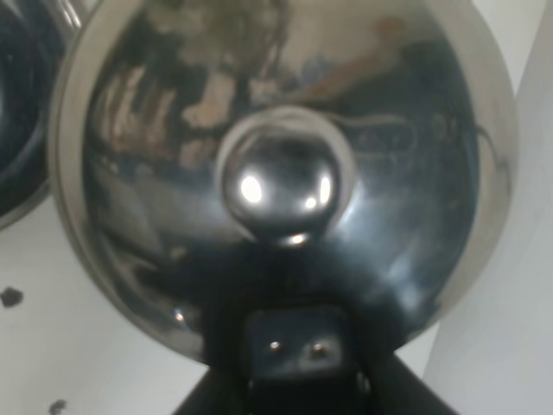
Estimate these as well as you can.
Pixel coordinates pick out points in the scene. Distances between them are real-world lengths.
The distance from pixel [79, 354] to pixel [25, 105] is 11 cm.
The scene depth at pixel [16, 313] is 19 cm.
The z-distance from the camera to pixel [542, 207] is 46 cm.
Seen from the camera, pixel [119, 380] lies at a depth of 24 cm.
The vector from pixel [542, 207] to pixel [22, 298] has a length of 42 cm.
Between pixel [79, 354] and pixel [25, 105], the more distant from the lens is pixel [79, 354].
